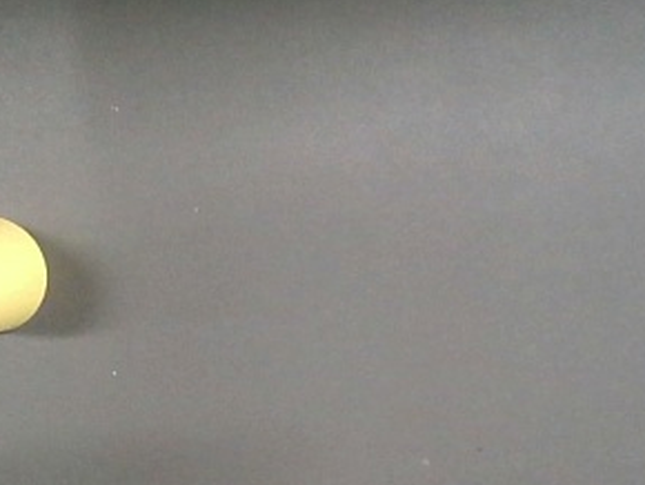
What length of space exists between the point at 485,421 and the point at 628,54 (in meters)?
0.250

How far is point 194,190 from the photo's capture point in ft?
1.826

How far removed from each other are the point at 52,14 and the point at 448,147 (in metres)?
0.262

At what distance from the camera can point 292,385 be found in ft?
1.855

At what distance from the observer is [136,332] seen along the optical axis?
1.835ft

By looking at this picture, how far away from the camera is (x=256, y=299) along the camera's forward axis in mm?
561

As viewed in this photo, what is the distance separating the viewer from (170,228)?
0.557 m

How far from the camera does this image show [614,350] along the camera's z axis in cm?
57.4

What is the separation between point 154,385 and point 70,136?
17.0 centimetres

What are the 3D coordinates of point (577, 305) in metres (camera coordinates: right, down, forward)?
(0.166, 0.042, 0.571)

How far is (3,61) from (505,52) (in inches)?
12.42

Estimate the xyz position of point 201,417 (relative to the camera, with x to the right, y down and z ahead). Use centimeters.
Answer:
(-8.1, 11.7, 56.4)

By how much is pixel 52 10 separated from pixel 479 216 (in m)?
0.299

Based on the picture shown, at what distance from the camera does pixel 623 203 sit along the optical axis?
1.867ft

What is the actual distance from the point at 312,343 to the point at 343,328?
0.90 inches

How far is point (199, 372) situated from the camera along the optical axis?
0.563 meters

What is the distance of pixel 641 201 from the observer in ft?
1.868

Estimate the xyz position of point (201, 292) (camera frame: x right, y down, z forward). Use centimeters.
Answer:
(-8.0, 3.3, 56.0)
